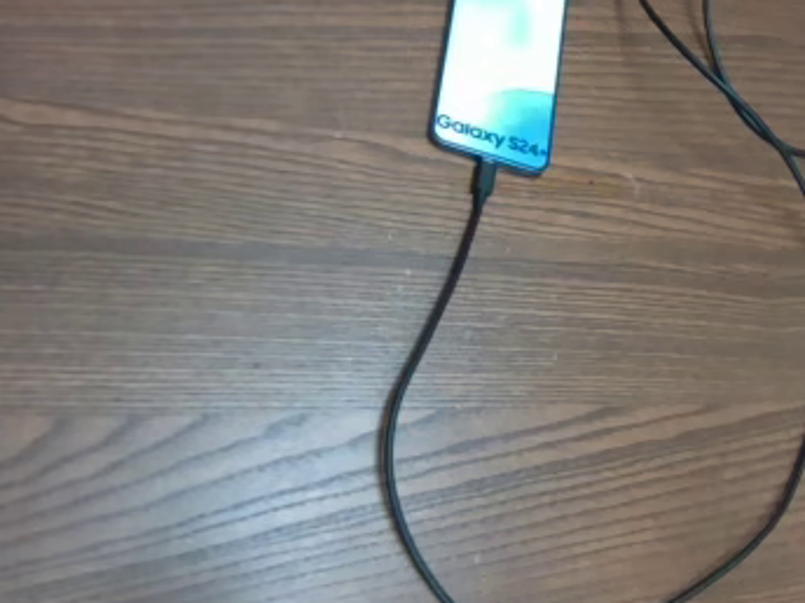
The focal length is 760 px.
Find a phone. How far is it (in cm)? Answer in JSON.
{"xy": [506, 38], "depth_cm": 47.3}
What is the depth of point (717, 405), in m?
0.478
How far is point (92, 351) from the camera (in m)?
0.361
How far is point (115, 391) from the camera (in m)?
0.361
